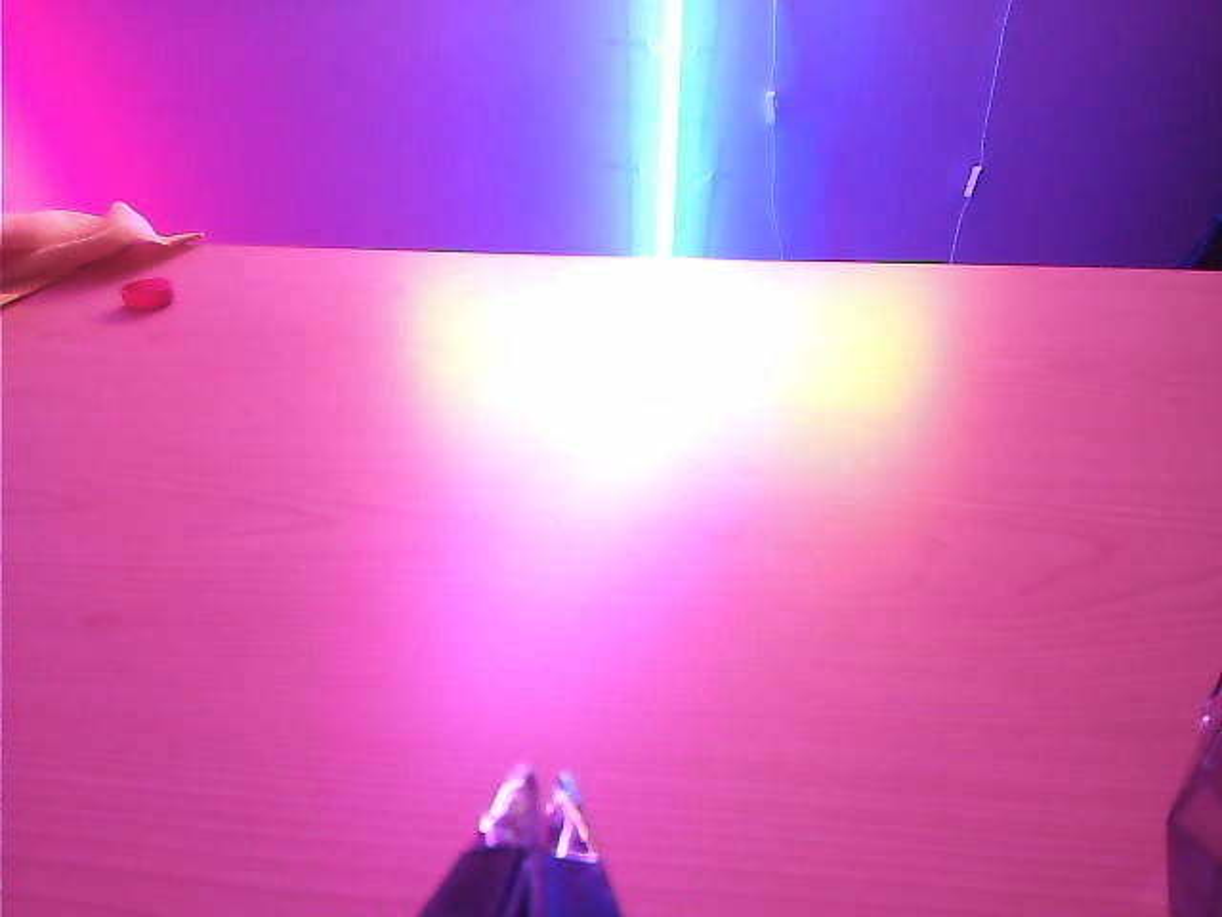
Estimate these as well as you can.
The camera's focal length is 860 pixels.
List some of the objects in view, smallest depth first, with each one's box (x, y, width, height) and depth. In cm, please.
1. small red object: [122, 277, 52, 34], 60.9 cm
2. orange cloth: [0, 203, 202, 105], 64.3 cm
3. glowing light tube: [655, 0, 30, 256], 169.7 cm

